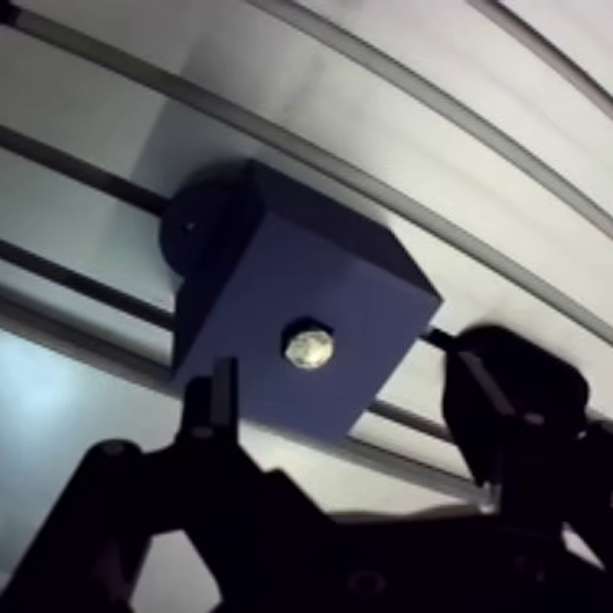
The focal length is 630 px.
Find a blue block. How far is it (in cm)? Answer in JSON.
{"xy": [289, 264], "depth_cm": 20.9}
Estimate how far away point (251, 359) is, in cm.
22.6
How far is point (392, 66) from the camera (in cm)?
25.1
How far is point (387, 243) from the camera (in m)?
0.25
